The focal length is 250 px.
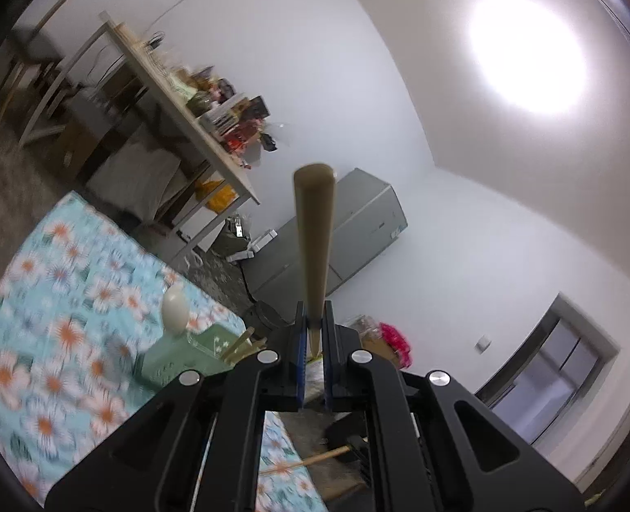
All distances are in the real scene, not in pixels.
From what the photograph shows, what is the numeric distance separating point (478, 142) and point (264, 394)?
2.94 meters

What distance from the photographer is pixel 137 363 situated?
0.886ft

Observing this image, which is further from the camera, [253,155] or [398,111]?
[398,111]

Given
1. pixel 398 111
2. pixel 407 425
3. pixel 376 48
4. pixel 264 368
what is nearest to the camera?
pixel 407 425

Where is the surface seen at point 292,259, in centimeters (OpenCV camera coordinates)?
(-19.6, 2.9, 220.8)

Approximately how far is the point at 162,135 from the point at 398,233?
2349 mm

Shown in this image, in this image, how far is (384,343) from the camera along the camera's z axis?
1.71m

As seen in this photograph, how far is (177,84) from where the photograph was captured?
3.476 feet

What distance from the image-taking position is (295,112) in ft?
6.79

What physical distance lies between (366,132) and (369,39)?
111.3cm

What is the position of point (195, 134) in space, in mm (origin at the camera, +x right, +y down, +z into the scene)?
(-472, -475, 823)

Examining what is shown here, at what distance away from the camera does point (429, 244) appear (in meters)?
2.37

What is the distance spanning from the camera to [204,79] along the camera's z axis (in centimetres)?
133.6

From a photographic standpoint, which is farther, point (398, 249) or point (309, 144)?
point (398, 249)

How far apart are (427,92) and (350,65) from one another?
0.92 metres

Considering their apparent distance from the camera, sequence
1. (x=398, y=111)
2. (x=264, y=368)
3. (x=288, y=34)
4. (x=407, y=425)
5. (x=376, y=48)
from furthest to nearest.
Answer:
(x=398, y=111) > (x=376, y=48) > (x=288, y=34) > (x=264, y=368) > (x=407, y=425)

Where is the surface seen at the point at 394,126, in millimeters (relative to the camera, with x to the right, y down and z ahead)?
(914, -1485, 2515)

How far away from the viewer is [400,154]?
8.949 ft

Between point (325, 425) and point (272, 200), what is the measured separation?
2080 millimetres

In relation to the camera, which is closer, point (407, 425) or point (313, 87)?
point (407, 425)

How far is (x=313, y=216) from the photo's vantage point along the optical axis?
0.186ft

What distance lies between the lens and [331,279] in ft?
8.09

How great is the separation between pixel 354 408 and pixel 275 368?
29 millimetres
